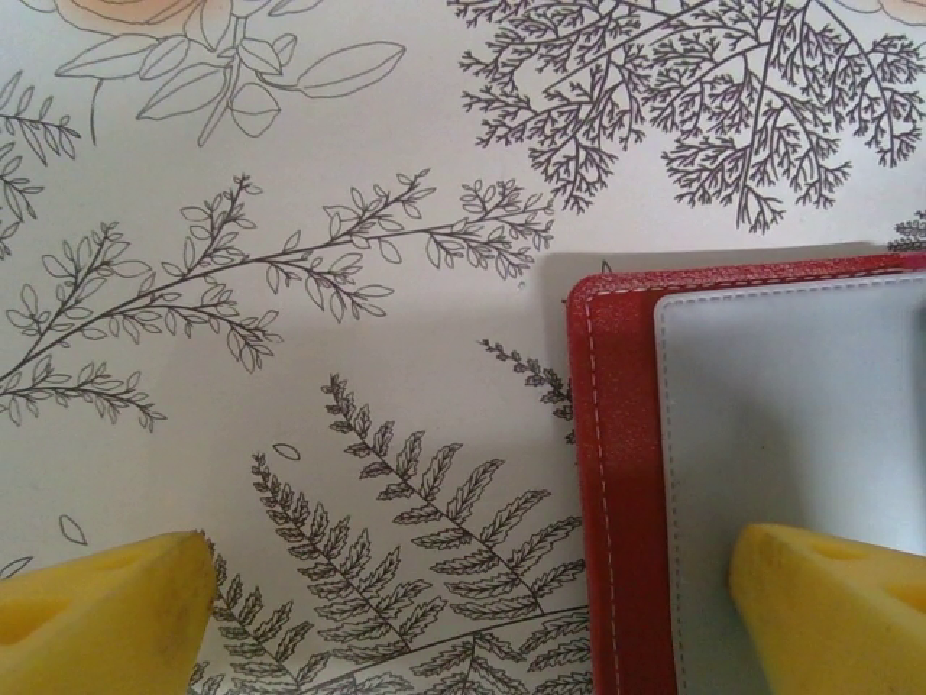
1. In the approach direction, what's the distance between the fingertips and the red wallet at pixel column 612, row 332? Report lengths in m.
0.017 metres
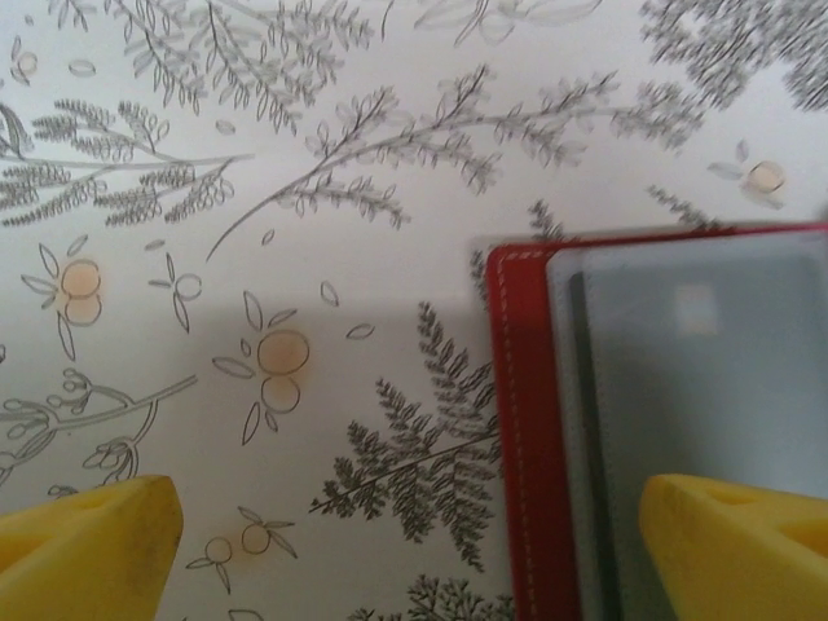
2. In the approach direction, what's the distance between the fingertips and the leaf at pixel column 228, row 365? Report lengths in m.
0.036 metres
